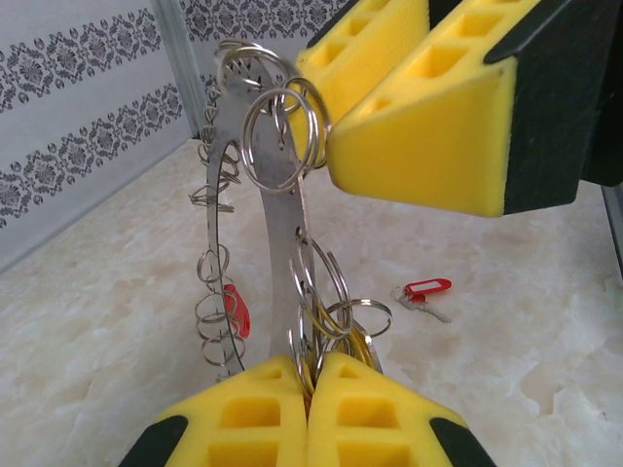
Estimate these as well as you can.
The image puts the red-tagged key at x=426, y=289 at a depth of 39.6 centimeters.
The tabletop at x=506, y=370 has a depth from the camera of 31.9 centimeters.
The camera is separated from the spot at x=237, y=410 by 7.1 centimeters.
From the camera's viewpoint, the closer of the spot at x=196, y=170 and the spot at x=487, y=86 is the spot at x=487, y=86.
